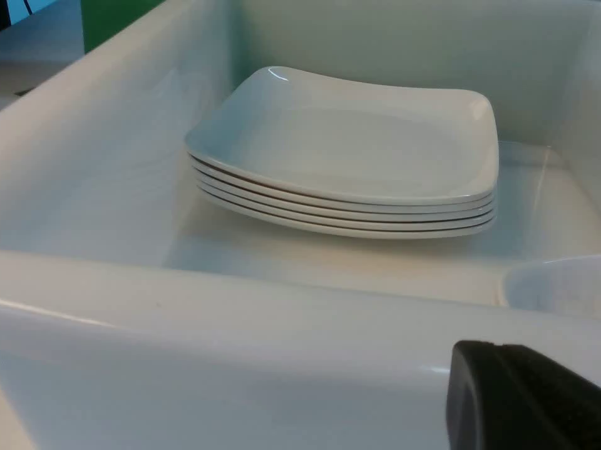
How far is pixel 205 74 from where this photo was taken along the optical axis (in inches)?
18.85

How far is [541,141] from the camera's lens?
59.4 cm

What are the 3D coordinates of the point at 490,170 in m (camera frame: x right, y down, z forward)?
(0.138, -0.039, 0.418)

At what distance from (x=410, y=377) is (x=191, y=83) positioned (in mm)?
356

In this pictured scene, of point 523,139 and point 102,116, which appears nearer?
point 102,116

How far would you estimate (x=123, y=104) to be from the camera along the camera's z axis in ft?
1.084

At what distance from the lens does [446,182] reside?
1.386 ft

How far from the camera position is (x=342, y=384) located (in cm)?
14.5

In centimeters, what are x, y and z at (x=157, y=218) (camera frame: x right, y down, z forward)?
(-9.7, -0.4, 38.2)

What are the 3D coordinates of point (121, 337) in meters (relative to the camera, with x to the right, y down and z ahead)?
(-0.048, 0.030, 0.150)

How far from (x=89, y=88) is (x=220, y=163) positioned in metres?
0.109

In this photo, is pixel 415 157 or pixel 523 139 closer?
pixel 415 157

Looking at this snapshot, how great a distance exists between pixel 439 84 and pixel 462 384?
517mm

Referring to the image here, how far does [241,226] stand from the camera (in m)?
0.429

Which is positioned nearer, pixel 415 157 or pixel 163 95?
pixel 163 95

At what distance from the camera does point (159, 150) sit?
0.384 m

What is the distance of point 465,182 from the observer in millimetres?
411

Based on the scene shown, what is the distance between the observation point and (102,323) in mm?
151

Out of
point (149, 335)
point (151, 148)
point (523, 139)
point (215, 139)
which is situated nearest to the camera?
point (149, 335)

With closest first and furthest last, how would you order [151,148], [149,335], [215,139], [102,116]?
1. [149,335]
2. [102,116]
3. [151,148]
4. [215,139]

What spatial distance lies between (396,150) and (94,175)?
0.848 ft

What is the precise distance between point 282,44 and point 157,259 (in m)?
0.299

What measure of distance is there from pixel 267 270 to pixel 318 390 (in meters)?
0.242
